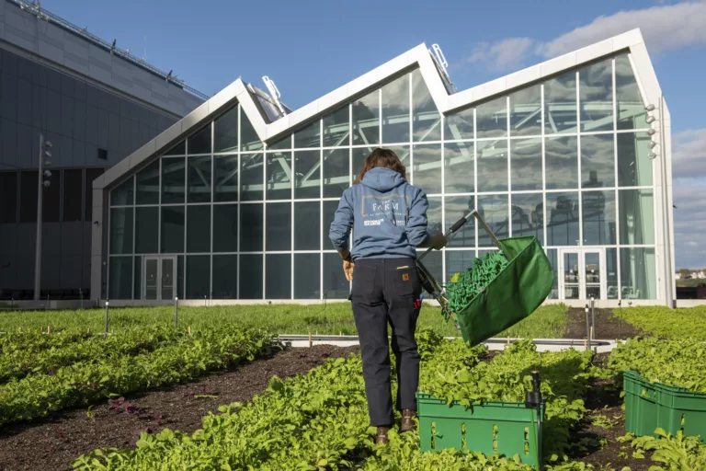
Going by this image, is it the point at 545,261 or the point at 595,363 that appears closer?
the point at 545,261

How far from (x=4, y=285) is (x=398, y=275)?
43725 mm

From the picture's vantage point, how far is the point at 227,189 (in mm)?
29016

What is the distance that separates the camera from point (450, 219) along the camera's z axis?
1048 inches

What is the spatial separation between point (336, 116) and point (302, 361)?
65.7 feet

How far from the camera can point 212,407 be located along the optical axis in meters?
6.33

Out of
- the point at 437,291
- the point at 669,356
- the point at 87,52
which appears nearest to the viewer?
the point at 437,291

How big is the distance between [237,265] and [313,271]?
10.6ft

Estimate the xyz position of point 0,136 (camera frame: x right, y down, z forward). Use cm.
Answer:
(-2092, -586, 4209)

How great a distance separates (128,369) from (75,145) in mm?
43758

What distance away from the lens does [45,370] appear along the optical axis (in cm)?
824

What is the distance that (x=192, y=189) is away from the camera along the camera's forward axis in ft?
96.4

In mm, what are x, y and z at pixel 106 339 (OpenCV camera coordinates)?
(-3512, 1484, 10094)

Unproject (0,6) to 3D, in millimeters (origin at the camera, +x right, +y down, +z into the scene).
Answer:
(-20933, -13564, 42125)

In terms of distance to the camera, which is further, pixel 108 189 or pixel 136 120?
pixel 136 120

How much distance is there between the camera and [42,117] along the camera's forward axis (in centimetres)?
4484

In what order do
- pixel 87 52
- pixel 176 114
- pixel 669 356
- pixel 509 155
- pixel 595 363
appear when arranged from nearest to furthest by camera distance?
1. pixel 669 356
2. pixel 595 363
3. pixel 509 155
4. pixel 87 52
5. pixel 176 114

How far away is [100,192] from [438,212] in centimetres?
1432

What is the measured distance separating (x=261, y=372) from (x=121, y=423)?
8.88 ft

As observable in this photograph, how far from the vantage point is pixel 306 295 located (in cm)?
2752

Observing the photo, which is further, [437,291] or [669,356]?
[669,356]

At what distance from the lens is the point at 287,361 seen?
9.16 meters

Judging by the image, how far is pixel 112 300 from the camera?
29750mm
